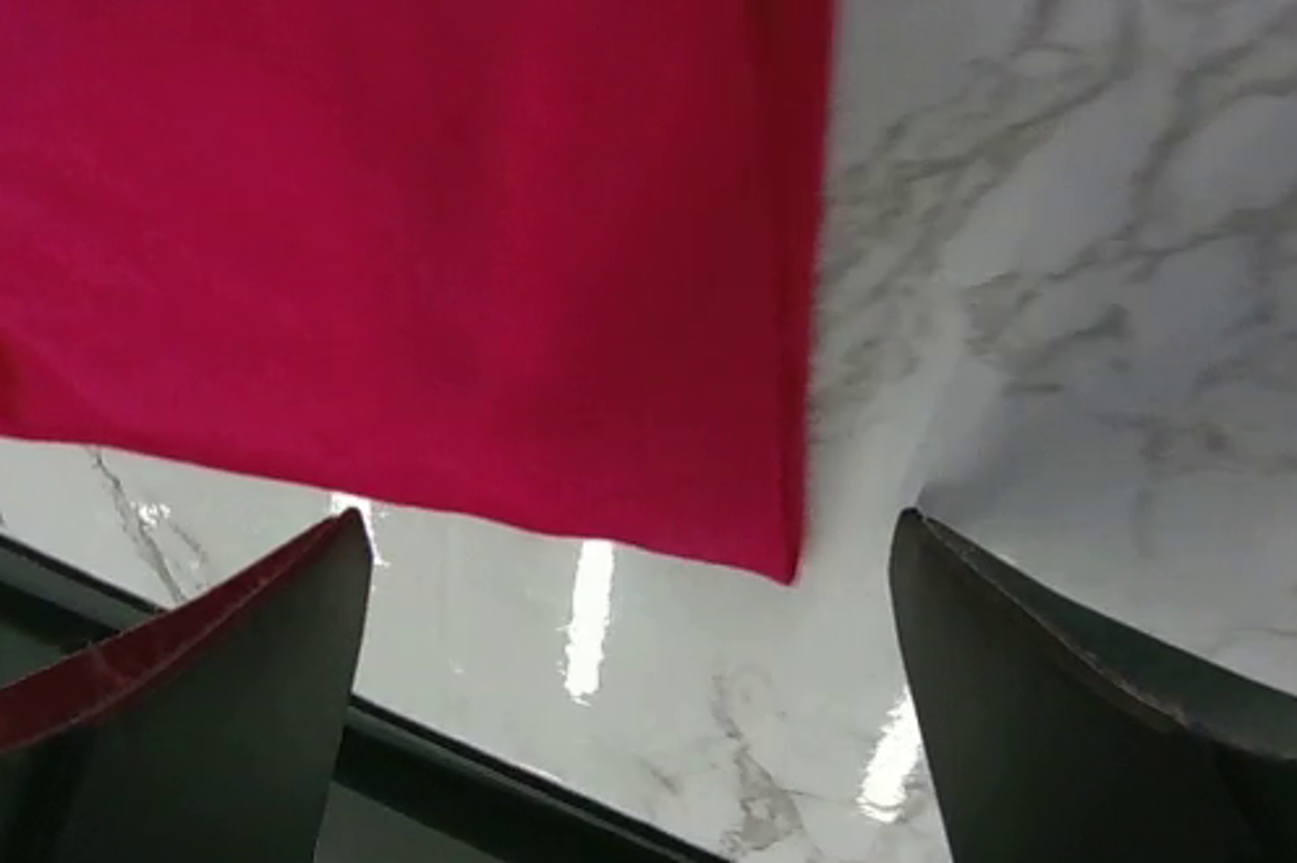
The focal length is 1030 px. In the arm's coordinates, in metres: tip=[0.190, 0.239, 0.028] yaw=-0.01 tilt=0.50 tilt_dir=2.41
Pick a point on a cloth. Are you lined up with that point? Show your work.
Cloth: at (341, 129)
Where the gripper would land: (667, 481)
Offset right in the picture: about -0.051 m
Offset up in the picture: about 0.051 m
Picture right, in the arm's axes = (cos(yaw), sin(yaw)) = (cos(-0.01), sin(-0.01)) = (1.000, -0.010)
Picture up, in the arm's axes = (-sin(yaw), cos(yaw)) = (0.010, 1.000)
Move = offset right * picture right + offset up * picture up = -0.051 * (1.000, -0.010) + 0.051 * (0.010, 1.000) = (-0.050, 0.052) m
Goal = tip + move = (0.190, 0.239) + (-0.050, 0.052) = (0.140, 0.291) m
Length of the move = sqrt((-0.050)^2 + 0.052^2) = 0.072 m
Lined up (within 0.02 m)? 0.072 >= 0.02, so no
